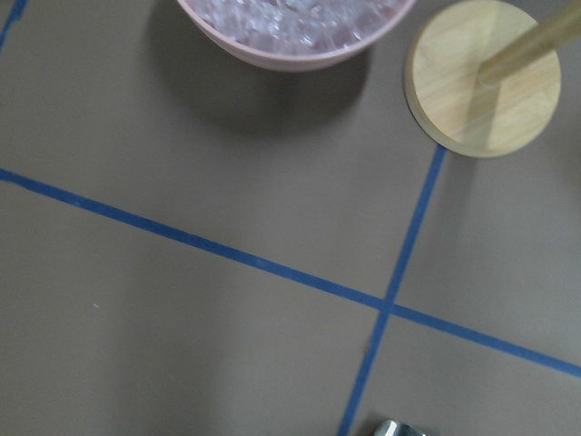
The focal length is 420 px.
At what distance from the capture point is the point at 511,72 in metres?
0.356

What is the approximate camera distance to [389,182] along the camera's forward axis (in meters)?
0.386

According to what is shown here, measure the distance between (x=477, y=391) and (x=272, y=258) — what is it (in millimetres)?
223

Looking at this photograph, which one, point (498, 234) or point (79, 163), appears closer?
point (79, 163)

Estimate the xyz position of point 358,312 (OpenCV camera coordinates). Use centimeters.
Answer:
(6.0, 8.6, 37.7)

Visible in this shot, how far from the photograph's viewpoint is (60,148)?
361 mm

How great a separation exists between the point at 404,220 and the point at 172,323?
0.740 ft

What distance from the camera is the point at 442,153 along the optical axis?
39.2cm

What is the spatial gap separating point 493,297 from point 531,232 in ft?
0.235

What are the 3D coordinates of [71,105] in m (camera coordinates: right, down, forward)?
(-0.191, -0.096, 0.364)

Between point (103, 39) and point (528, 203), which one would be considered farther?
point (528, 203)

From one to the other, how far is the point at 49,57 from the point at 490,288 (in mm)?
446

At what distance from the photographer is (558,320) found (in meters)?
0.393

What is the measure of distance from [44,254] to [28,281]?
0.082 feet

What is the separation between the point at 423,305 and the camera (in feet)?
1.255

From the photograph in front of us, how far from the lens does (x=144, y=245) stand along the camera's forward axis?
0.363m

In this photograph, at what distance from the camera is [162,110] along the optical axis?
1.216ft

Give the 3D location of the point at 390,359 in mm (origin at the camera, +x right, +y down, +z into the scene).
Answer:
(89, 128, 377)

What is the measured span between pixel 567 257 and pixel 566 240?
0.016 metres

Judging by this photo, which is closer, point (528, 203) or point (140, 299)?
point (140, 299)

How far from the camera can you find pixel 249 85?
379 mm
